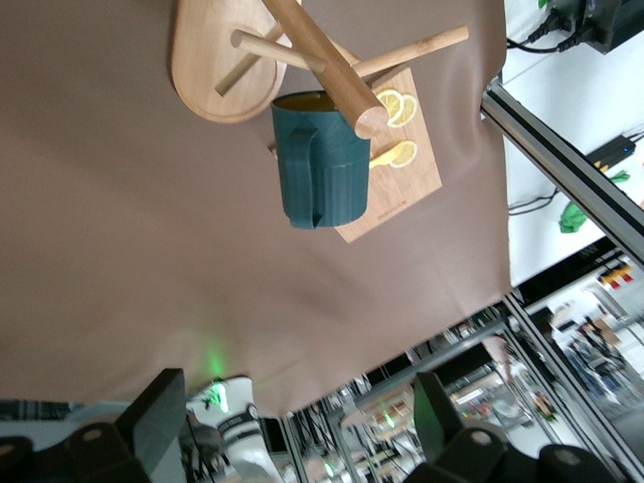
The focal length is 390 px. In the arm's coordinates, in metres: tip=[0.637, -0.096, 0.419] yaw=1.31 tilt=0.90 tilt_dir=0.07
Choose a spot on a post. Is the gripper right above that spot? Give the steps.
Post: pixel (320, 64)
Going straight down, the gripper lands at: (157, 7)
Error right in the image ≈ 0.088 m
Error up in the image ≈ 0.032 m, ignoring height (the point only appears below the landing spot because of the viewpoint)
Image right, in the arm's axes = (cos(yaw), sin(yaw)) = (cos(1.31), sin(1.31)) = (0.258, 0.966)
Image up, in the arm's axes = (-sin(yaw), cos(yaw)) = (-0.966, 0.258)
Move = error right × image right + error up × image up = 0.088 × (0.258, 0.966) + 0.032 × (-0.966, 0.258) = (-0.008, 0.093) m
Goal = tip + move = (0.637, -0.096) + (-0.008, 0.093) = (0.629, -0.003) m
Distance to move = √((-0.008)² + 0.093²) = 0.093 m
Lined up (within 0.02 m)? 0.093 ≥ 0.02, so no
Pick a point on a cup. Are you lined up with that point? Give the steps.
Cup: pixel (320, 166)
Going straight down, the gripper lands at: (157, 7)
Error right in the image ≈ 0.072 m
Error up in the image ≈ -0.027 m
Image right, in the arm's axes = (cos(yaw), sin(yaw)) = (cos(1.31), sin(1.31)) = (0.258, 0.966)
Image up, in the arm's axes = (-sin(yaw), cos(yaw)) = (-0.966, 0.258)
Move = error right × image right + error up × image up = 0.072 × (0.258, 0.966) + (-0.027) × (-0.966, 0.258) = (0.045, 0.063) m
Goal = tip + move = (0.637, -0.096) + (0.045, 0.063) = (0.682, -0.033) m
Distance to move = √(0.045² + 0.063²) = 0.077 m
Lined up (within 0.02 m)? 0.077 ≥ 0.02, so no
